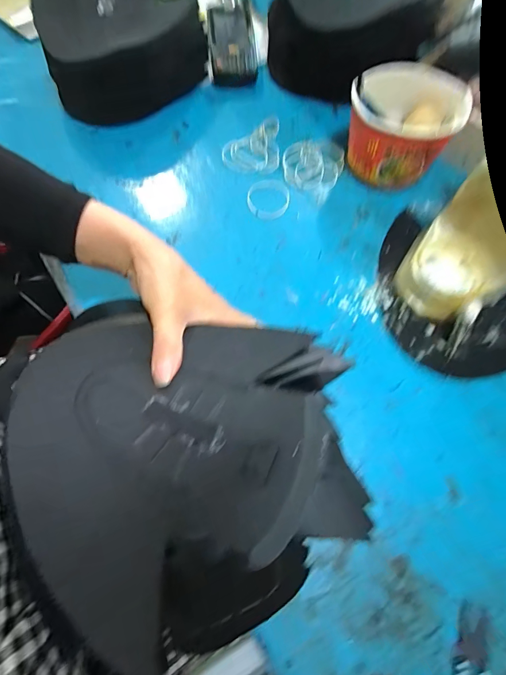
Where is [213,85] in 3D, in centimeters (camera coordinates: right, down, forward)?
(-5.7, -36.7, 49.8)

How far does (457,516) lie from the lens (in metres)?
0.287

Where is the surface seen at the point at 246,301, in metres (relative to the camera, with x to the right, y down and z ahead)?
(-0.007, -0.038, 0.364)

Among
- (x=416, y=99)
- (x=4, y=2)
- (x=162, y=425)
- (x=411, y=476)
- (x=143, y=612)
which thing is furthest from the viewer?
(x=4, y=2)

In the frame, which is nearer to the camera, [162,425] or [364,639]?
[162,425]

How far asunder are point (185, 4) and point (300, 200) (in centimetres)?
30.6

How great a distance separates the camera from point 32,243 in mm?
276

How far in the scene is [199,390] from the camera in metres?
0.218

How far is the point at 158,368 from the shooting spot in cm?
22.2

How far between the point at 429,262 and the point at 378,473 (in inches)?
8.72

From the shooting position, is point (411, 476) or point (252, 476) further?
point (411, 476)

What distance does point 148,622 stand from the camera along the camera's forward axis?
0.147m

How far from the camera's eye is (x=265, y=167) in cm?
43.9

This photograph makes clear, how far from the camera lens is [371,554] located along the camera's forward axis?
0.275 metres

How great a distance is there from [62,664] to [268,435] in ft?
0.502

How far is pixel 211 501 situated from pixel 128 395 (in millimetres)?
83

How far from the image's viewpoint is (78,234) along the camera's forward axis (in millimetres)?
261

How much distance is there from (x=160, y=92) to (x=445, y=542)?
0.634 metres

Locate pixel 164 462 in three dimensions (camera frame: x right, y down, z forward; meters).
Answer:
(-0.049, 0.069, 0.189)

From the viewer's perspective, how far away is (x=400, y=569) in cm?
27.2

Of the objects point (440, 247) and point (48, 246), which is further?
point (440, 247)

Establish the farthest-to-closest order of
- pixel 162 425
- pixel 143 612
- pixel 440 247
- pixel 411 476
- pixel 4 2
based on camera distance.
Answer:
pixel 4 2, pixel 440 247, pixel 411 476, pixel 162 425, pixel 143 612

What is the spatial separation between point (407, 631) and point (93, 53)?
2.084 ft
